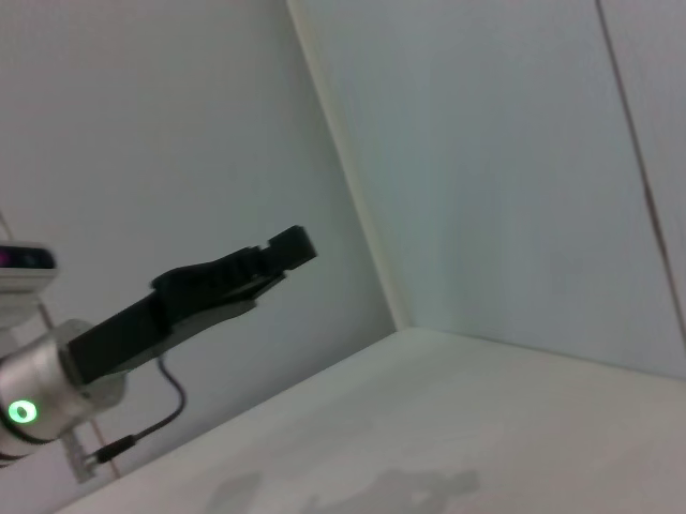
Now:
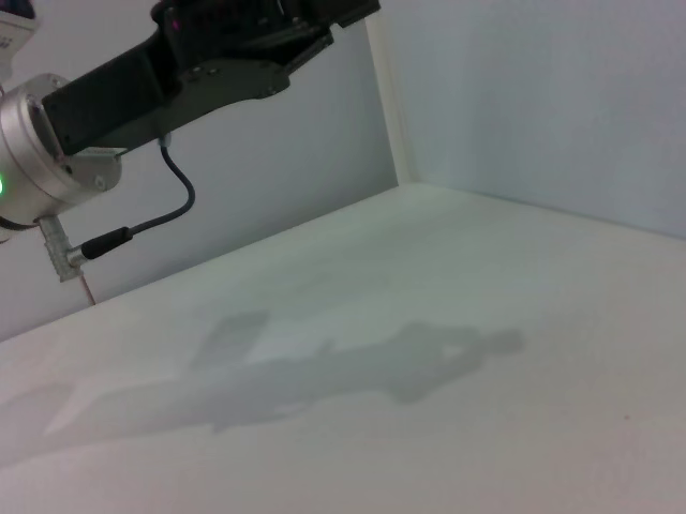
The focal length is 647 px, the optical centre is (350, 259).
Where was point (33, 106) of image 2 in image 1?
[60, 350]
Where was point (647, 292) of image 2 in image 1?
[612, 429]
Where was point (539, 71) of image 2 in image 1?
[495, 231]
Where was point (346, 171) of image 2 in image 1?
[344, 324]
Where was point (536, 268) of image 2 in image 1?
[516, 409]
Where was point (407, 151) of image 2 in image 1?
[398, 299]
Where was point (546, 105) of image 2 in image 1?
[506, 258]
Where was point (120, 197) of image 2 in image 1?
[138, 375]
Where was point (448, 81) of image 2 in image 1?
[422, 240]
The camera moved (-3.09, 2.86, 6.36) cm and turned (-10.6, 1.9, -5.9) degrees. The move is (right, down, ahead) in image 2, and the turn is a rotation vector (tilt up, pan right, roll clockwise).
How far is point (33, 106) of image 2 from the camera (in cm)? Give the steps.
Same point in image 1: (60, 350)
Lens distortion: small
Corrected for the turn = (60, 350) rotated by (10.6, -1.9, 5.9) degrees = (33, 199)
Shift in y = 199 − 106 = 93 px
Pixels from centre = 199 − 259 = -60 px
Depth = (focal length × move down − pixels from centre × move ahead) / shift = (647 × 2.86 − (-60) × 6.36) / 93 = (1850.42 − (-381.6)) / 93 = 2232.02 / 93 = 24.0 cm
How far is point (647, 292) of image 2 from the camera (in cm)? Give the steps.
Same point in image 1: (612, 429)
Lens distortion: small
Corrected for the turn = (612, 429) rotated by (10.6, -1.9, 5.9) degrees = (567, 328)
Shift in x = 567 − 647 = -80 px
Pixels from centre = 567 − 350 = 217 px
Depth = (focal length × move right − pixels from centre × move ahead) / shift = (647 × (-3.09) − 217 × 6.36) / (-80) = (-1999.23 − 1380.12) / (-80) = -3379.35 / (-80) = 42.2 cm
